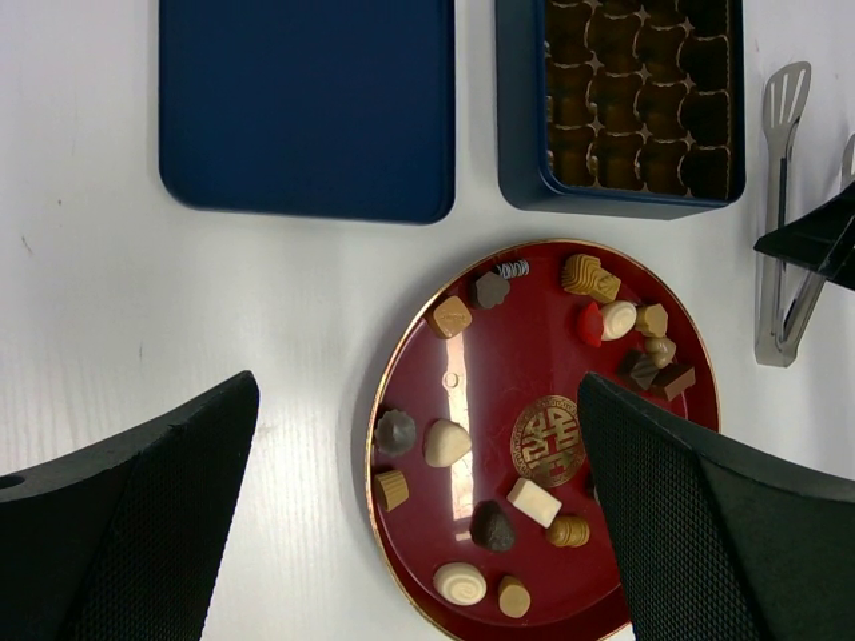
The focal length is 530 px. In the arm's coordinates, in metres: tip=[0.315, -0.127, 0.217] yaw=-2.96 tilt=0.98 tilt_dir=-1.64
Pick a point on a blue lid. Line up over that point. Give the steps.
Blue lid: at (303, 107)
Spot straight below the gripper: (309, 367)
Offset right in the picture ≈ -0.008 m
Offset up in the picture ≈ 0.168 m
Picture right, in the arm's axes = (cos(yaw), sin(yaw)) = (cos(-2.96), sin(-2.96)) = (-0.984, -0.181)
Picture up, in the arm's axes = (-sin(yaw), cos(yaw)) = (0.181, -0.984)
Move = offset right * picture right + offset up * picture up = -0.008 * (-0.984, -0.181) + 0.168 * (0.181, -0.984) = (0.038, -0.164) m
New position = tip + move = (0.315, -0.127) + (0.038, -0.164) = (0.353, -0.291) m
Distance to move = sqrt(0.038^2 + (-0.164)^2) = 0.168 m
Already lined up (within 0.02 m)? 0.168 >= 0.02, so no
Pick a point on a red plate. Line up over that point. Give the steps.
Red plate: at (505, 377)
Spot straight below the gripper: (309, 367)
Offset right in the picture ≈ 0.141 m
Offset up in the picture ≈ -0.009 m
Picture right, in the arm's axes = (cos(yaw), sin(yaw)) = (cos(-2.96), sin(-2.96)) = (-0.984, -0.181)
Picture up, in the arm's axes = (-sin(yaw), cos(yaw)) = (0.181, -0.984)
Move = offset right * picture right + offset up * picture up = 0.141 * (-0.984, -0.181) + (-0.009) * (0.181, -0.984) = (-0.140, -0.017) m
New position = tip + move = (0.315, -0.127) + (-0.140, -0.017) = (0.175, -0.144) m
Distance to move = sqrt((-0.140)^2 + (-0.017)^2) = 0.141 m
Already lined up (within 0.02 m)? 0.141 >= 0.02, so no
